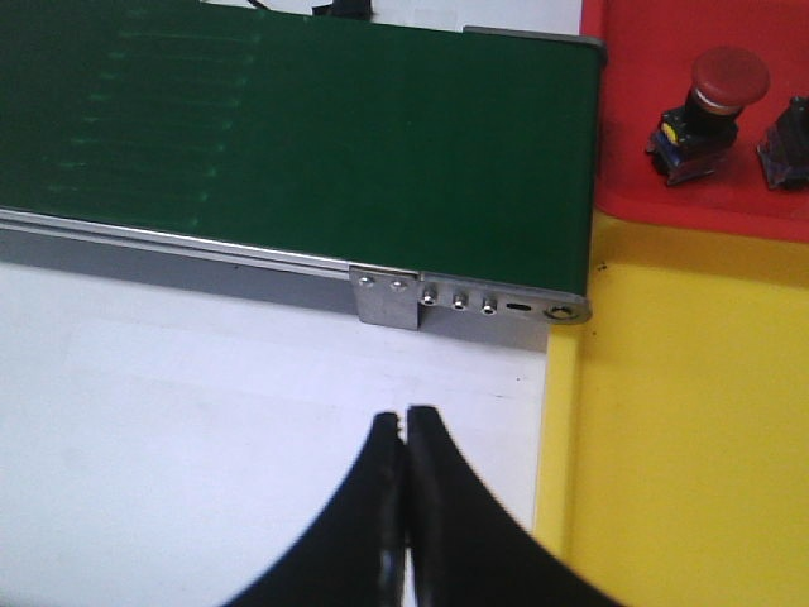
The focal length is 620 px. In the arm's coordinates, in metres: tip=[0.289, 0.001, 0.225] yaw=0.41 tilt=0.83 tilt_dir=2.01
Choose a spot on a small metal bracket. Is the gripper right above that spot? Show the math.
Small metal bracket: at (386, 294)
Where the gripper would land: (433, 550)
Gap right in the image ≈ -0.018 m
Gap up in the image ≈ 0.112 m
Image right, in the arm's axes = (cos(yaw), sin(yaw)) = (cos(0.41), sin(0.41)) = (0.917, 0.399)
Image up, in the arm's axes = (-sin(yaw), cos(yaw)) = (-0.399, 0.917)
Move = gap right * image right + gap up * image up = -0.018 * (0.917, 0.399) + 0.112 * (-0.399, 0.917) = (-0.061, 0.096) m
New position = tip + move = (0.289, 0.001) + (-0.061, 0.096) = (0.228, 0.097) m
Distance to move = sqrt((-0.061)^2 + 0.096^2) = 0.114 m
Lined up (within 0.02 m)? 0.114 >= 0.02, so no
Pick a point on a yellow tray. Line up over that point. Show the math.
Yellow tray: at (673, 500)
Where the gripper would land: (433, 550)
Gap right in the image ≈ 0.118 m
Gap up in the image ≈ 0.022 m
Image right, in the arm's axes = (cos(yaw), sin(yaw)) = (cos(0.41), sin(0.41)) = (0.917, 0.399)
Image up, in the arm's axes = (-sin(yaw), cos(yaw)) = (-0.399, 0.917)
Move = gap right * image right + gap up * image up = 0.118 * (0.917, 0.399) + 0.022 * (-0.399, 0.917) = (0.099, 0.067) m
New position = tip + move = (0.289, 0.001) + (0.099, 0.067) = (0.388, 0.068) m
Distance to move = sqrt(0.099^2 + 0.067^2) = 0.120 m
Lined up before moving (within 0.02 m)? 0.120 >= 0.02, so no
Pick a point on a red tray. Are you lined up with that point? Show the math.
Red tray: at (655, 38)
Where the gripper would land: (433, 550)
Gap right in the image ≈ 0.162 m
Gap up in the image ≈ 0.319 m
Image right, in the arm's axes = (cos(yaw), sin(yaw)) = (cos(0.41), sin(0.41)) = (0.917, 0.399)
Image up, in the arm's axes = (-sin(yaw), cos(yaw)) = (-0.399, 0.917)
Move = gap right * image right + gap up * image up = 0.162 * (0.917, 0.399) + 0.319 * (-0.399, 0.917) = (0.021, 0.357) m
New position = tip + move = (0.289, 0.001) + (0.021, 0.357) = (0.310, 0.358) m
Distance to move = sqrt(0.021^2 + 0.357^2) = 0.358 m
Lined up (within 0.02 m)? 0.358 >= 0.02, so no
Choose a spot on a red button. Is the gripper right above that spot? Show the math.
Red button: at (731, 76)
Where the gripper would land: (433, 550)
Gap right in the image ≈ 0.158 m
Gap up in the image ≈ 0.210 m
Image right, in the arm's axes = (cos(yaw), sin(yaw)) = (cos(0.41), sin(0.41)) = (0.917, 0.399)
Image up, in the arm's axes = (-sin(yaw), cos(yaw)) = (-0.399, 0.917)
Move = gap right * image right + gap up * image up = 0.158 * (0.917, 0.399) + 0.210 * (-0.399, 0.917) = (0.061, 0.256) m
New position = tip + move = (0.289, 0.001) + (0.061, 0.256) = (0.350, 0.257) m
Distance to move = sqrt(0.061^2 + 0.256^2) = 0.263 m
Lined up (within 0.02 m)? 0.263 >= 0.02, so no
